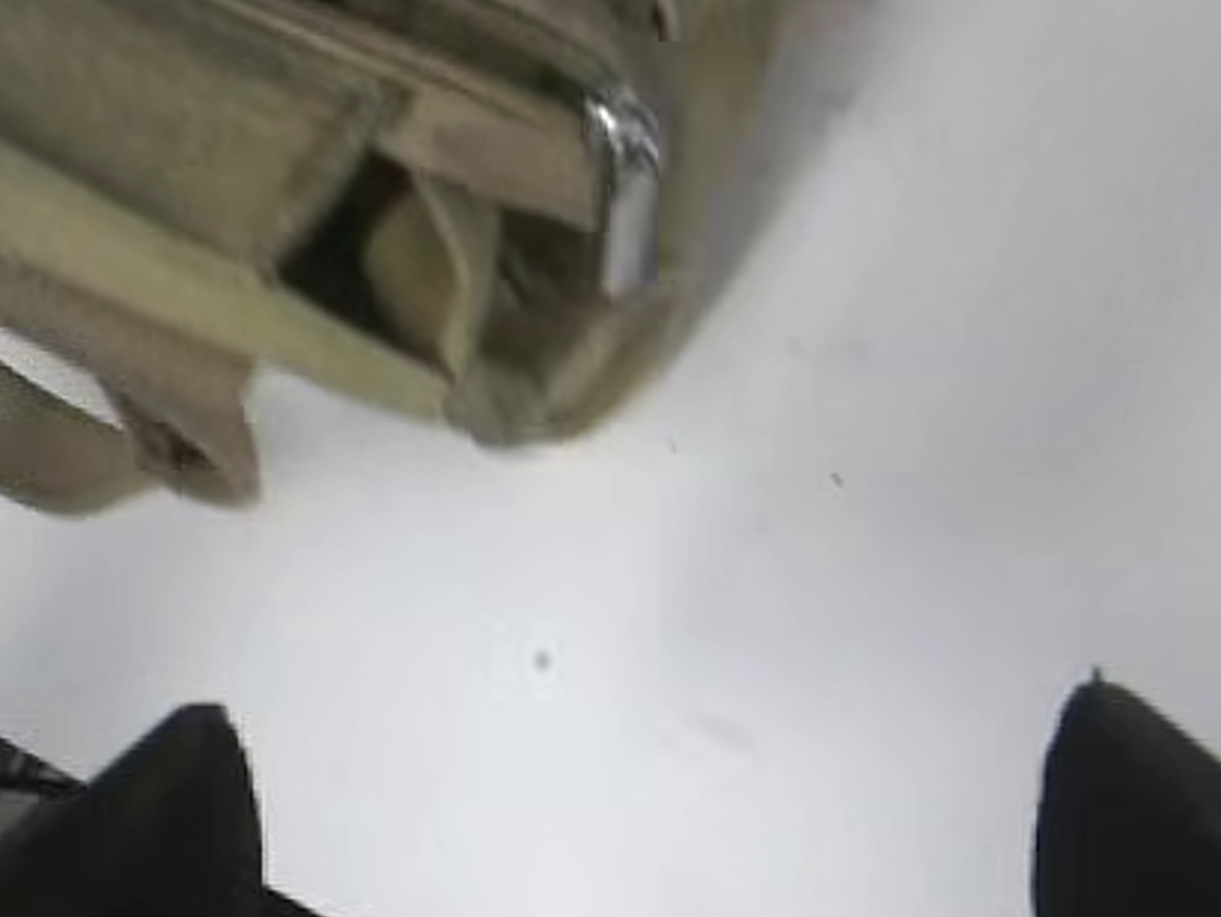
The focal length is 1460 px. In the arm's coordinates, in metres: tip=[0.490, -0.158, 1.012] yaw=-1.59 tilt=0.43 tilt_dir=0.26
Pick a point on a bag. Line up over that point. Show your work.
Bag: at (364, 120)
Where the gripper would land: (754, 602)
Gap right in the picture: about -0.041 m
Gap up in the picture: about 0.073 m
Picture right, in the arm's axes = (cos(yaw), sin(yaw)) = (cos(-1.59), sin(-1.59)) = (-0.019, -1.000)
Picture up, in the arm's axes = (-sin(yaw), cos(yaw)) = (1.000, -0.019)
Move = gap right * picture right + gap up * picture up = -0.041 * (-0.019, -1.000) + 0.073 * (1.000, -0.019) = (0.074, 0.040) m
Goal = tip + move = (0.490, -0.158) + (0.074, 0.040) = (0.564, -0.118) m
Distance to move = sqrt(0.074^2 + 0.040^2) = 0.084 m
Lined up to begin with (within 0.02 m)? 0.084 >= 0.02, so no
